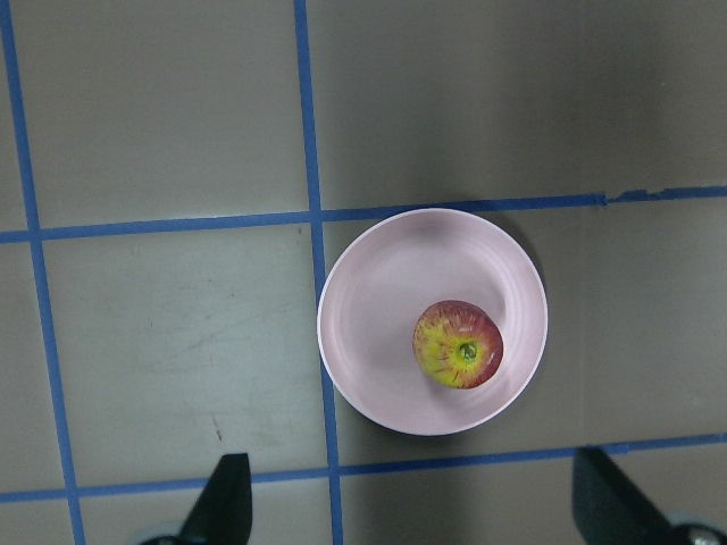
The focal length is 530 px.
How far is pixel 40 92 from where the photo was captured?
1.429 ft

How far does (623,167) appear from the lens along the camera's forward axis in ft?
1.53

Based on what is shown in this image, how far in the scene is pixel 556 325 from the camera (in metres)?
0.48

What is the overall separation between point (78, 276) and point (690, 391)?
572 mm

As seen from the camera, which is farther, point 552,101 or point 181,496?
point 181,496

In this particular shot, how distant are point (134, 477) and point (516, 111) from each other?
1.569 feet

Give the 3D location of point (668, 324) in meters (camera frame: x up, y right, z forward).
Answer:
(-0.049, 0.280, 0.490)

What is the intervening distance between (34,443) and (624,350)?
550 mm

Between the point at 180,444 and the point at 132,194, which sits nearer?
the point at 132,194

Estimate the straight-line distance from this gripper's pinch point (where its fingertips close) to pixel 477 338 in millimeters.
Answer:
258

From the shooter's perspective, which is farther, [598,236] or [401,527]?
[401,527]

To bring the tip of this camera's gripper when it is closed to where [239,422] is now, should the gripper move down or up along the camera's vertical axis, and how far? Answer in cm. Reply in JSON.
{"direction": "down", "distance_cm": 8.1}

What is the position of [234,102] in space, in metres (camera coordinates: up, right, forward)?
(0.143, -0.113, 0.445)

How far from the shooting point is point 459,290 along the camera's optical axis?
471 mm

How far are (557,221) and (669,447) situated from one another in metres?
0.25

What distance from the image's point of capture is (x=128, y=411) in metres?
0.48

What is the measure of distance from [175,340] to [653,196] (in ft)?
1.47

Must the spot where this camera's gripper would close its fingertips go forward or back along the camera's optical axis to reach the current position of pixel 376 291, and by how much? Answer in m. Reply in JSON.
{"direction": "forward", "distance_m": 0.307}

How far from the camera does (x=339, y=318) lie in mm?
466

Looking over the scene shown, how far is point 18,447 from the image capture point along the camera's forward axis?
47.6 cm

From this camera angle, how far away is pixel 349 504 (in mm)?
500

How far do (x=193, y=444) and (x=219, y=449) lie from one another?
0.079ft

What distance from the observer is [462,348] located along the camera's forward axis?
0.41 metres

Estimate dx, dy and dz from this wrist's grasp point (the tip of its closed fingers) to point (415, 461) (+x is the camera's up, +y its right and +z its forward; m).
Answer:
(-0.122, 0.032, 0.337)

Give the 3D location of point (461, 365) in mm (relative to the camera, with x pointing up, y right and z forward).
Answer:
(-73, 73, 410)
